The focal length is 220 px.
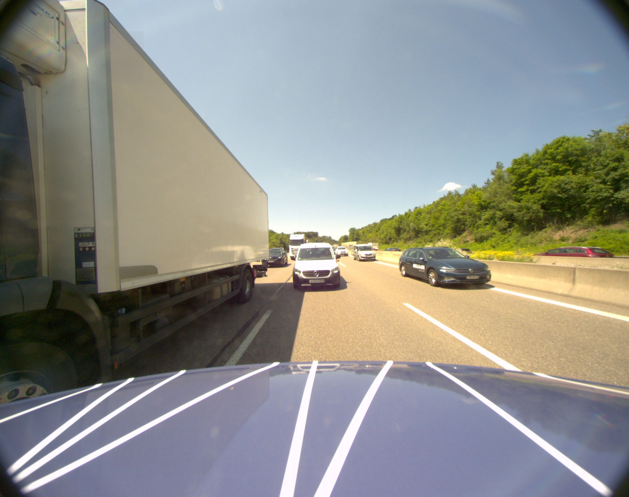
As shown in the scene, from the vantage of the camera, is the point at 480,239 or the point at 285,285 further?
the point at 480,239

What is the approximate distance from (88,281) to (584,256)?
24242 millimetres

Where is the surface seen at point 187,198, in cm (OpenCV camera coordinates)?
(-203, -83, 350)

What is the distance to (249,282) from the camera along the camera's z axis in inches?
268

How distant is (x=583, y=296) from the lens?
558 centimetres

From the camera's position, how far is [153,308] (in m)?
2.94

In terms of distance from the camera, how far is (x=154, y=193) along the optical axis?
9.22ft

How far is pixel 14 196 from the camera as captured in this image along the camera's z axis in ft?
5.24

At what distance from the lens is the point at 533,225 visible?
122ft

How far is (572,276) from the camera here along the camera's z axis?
592cm

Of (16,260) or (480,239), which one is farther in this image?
(480,239)

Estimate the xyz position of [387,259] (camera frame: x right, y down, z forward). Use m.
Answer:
(6.97, 0.80, 21.51)

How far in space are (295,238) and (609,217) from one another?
4154cm

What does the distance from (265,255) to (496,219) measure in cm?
5227

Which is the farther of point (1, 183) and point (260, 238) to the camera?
point (260, 238)

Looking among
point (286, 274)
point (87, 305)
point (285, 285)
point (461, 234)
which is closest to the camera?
point (87, 305)

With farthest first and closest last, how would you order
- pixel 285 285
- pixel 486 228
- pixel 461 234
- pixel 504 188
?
1. pixel 461 234
2. pixel 486 228
3. pixel 504 188
4. pixel 285 285

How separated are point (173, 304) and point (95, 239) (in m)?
1.54

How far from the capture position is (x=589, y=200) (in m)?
29.4

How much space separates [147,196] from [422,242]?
7990cm

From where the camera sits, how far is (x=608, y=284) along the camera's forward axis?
5.17 m

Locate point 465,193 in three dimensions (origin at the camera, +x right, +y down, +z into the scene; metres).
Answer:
(40.04, -15.49, 59.13)

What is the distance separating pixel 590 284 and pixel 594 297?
0.33 meters
